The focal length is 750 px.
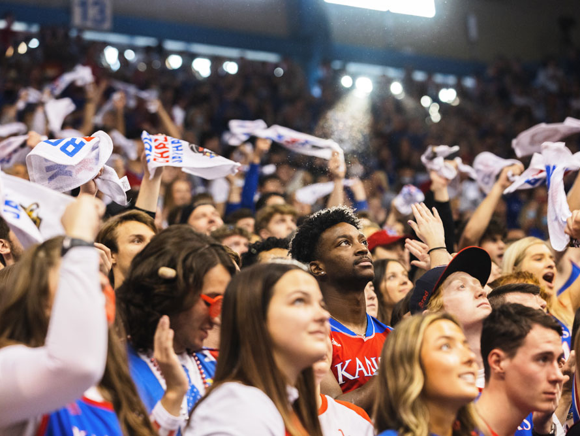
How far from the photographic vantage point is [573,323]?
3596 millimetres

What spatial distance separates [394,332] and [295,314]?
40cm

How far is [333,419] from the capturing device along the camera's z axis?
92.1 inches

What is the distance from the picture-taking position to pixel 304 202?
5558mm

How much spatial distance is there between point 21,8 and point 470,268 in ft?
30.5

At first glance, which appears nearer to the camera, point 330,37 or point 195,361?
point 195,361

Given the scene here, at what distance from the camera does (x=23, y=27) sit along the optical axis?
1066cm

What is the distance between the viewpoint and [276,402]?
1.88 m

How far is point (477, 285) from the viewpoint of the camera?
3026 millimetres

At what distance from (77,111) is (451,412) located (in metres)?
7.00

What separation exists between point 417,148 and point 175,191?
626 centimetres

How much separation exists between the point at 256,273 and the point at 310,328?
0.22 meters

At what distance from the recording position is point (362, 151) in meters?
9.36

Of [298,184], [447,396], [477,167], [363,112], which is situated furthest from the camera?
[363,112]

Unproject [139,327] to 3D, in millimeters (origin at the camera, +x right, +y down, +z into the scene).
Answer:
(-455, 331, 2260)

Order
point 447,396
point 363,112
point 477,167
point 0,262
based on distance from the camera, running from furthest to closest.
point 363,112 > point 477,167 > point 0,262 > point 447,396

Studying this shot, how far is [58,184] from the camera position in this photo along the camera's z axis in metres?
3.13

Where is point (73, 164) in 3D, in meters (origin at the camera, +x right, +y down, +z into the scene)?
(-0.90, -0.22, 3.11)

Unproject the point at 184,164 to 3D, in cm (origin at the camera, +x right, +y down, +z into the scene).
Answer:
(-57, -29, 409)

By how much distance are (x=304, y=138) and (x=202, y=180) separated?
2449 mm

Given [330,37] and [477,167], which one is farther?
[330,37]

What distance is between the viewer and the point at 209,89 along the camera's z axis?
1044 cm

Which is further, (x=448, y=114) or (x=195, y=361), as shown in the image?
(x=448, y=114)
